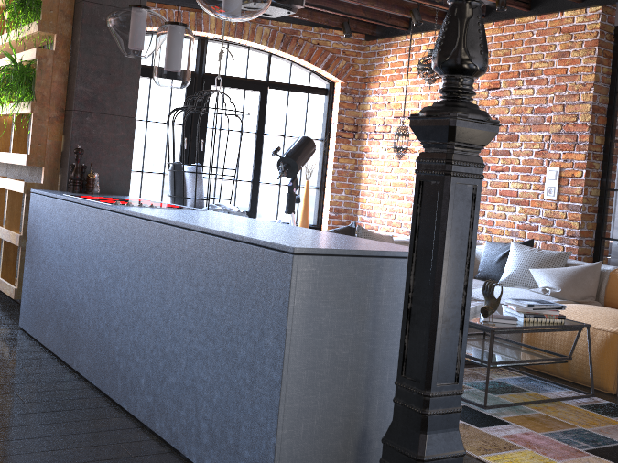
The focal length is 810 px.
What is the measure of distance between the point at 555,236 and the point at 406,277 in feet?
14.0

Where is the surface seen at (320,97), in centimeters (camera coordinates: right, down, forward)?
(68, -763, 4583)

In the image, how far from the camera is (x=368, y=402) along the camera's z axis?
2.64 m

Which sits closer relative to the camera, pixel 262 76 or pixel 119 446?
pixel 119 446

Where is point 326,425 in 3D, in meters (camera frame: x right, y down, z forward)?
(0.05, 0.60, 2.56)

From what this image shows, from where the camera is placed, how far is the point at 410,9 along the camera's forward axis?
7.19m

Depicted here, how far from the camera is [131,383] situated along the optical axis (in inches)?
135

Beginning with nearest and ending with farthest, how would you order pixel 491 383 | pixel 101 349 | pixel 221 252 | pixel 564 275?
1. pixel 221 252
2. pixel 101 349
3. pixel 491 383
4. pixel 564 275

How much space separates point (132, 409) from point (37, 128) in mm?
2315

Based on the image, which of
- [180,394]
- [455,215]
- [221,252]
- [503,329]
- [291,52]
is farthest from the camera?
[291,52]

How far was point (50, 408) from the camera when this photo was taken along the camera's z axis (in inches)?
135

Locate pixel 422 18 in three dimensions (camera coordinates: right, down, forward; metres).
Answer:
(1.03, -1.93, 7.28)

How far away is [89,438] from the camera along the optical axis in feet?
10.2

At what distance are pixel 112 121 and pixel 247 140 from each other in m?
41.0

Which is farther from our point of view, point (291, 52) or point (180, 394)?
point (291, 52)

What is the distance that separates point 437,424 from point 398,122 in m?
5.89

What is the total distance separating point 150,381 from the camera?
3.26 metres

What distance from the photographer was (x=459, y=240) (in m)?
2.35

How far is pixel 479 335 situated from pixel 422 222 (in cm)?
321

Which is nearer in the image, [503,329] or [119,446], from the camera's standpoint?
[119,446]

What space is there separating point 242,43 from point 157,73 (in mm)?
4331

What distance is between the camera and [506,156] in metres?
6.80

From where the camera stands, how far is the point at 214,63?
45.3 meters
